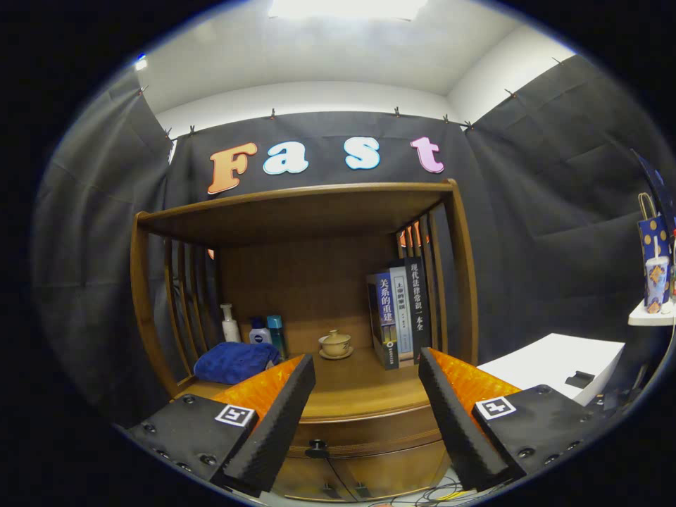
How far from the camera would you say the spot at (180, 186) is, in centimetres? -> 96.7cm
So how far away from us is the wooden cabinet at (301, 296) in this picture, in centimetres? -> 68.9cm
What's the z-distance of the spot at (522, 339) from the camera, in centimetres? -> 91.7cm
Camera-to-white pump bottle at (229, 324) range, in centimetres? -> 61.0cm
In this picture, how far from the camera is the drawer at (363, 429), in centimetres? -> 27.2cm
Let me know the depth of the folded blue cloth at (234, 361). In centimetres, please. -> 43.9cm
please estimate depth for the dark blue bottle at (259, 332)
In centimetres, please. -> 60.7cm
